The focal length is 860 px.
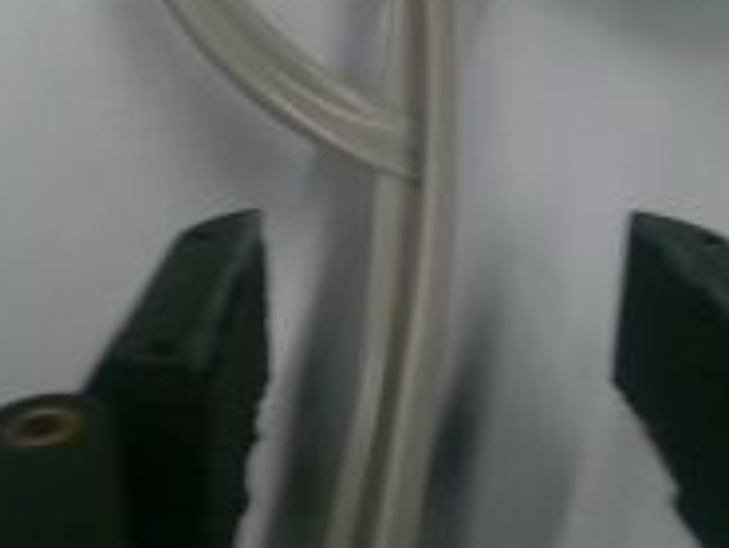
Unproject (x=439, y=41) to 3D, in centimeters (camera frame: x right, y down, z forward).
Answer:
(1.0, -3.2, 11.5)

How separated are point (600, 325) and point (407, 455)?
3.6cm

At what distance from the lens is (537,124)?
0.137m

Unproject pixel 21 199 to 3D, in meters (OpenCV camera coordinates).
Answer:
(-0.051, -0.011, 0.128)

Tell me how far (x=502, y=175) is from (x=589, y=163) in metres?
0.014

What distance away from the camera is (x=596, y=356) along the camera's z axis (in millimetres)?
124

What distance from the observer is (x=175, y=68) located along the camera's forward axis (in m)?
0.137

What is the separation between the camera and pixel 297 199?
130 mm

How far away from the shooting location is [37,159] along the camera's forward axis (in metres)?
0.130

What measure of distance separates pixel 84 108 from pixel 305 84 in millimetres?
39

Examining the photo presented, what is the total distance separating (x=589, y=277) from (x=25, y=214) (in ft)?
0.277

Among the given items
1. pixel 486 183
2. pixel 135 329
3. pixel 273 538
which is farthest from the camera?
pixel 486 183

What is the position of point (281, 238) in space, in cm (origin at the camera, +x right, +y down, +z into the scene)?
(-1.2, -0.5, 12.8)

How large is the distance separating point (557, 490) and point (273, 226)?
0.180 ft

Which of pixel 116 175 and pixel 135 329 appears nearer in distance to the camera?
pixel 135 329

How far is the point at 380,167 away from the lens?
0.391ft

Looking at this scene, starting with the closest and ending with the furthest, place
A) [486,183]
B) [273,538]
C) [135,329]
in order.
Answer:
[135,329] < [273,538] < [486,183]

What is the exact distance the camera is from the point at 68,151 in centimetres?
13.1

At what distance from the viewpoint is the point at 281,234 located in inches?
5.04

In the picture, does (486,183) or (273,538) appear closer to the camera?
(273,538)

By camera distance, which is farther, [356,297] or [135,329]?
[356,297]

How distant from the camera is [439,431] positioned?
4.67 inches
